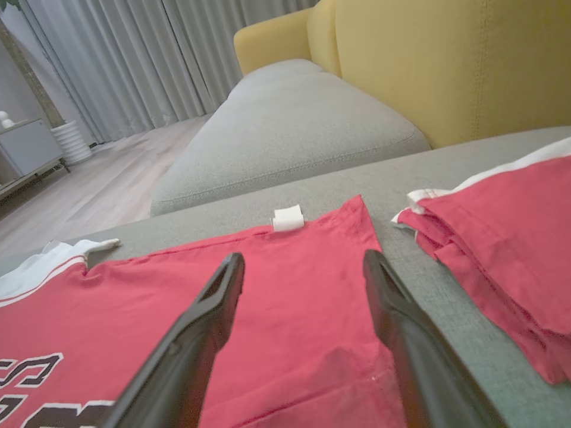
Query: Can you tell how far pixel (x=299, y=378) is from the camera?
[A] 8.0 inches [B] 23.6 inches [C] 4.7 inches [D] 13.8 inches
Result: [C] 4.7 inches
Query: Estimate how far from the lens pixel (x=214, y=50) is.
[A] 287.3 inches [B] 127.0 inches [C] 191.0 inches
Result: [B] 127.0 inches
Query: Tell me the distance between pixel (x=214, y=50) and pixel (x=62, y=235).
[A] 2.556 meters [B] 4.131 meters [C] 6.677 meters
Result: [A] 2.556 meters
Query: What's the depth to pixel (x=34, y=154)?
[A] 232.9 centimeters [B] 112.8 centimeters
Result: [A] 232.9 centimeters
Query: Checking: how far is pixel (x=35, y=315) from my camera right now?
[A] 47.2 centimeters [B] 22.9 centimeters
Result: [B] 22.9 centimeters
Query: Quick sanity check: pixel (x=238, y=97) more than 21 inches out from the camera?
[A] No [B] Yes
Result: [B] Yes
